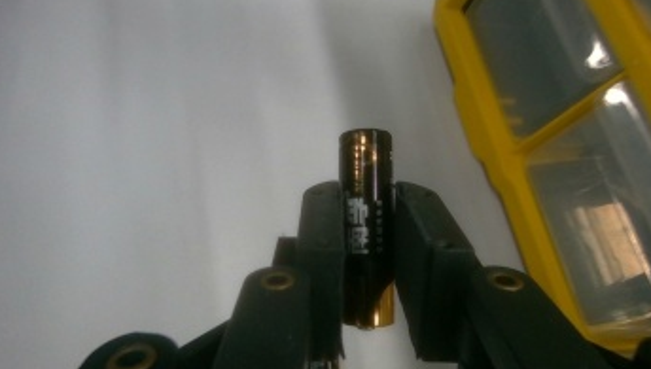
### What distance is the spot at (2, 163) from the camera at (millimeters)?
Approx. 200 millimeters

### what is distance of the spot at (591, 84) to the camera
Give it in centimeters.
Approx. 20.3 centimeters

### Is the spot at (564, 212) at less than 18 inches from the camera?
Yes

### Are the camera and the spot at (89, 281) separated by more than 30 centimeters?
No

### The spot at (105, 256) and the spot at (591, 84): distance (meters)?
Approx. 0.253 meters

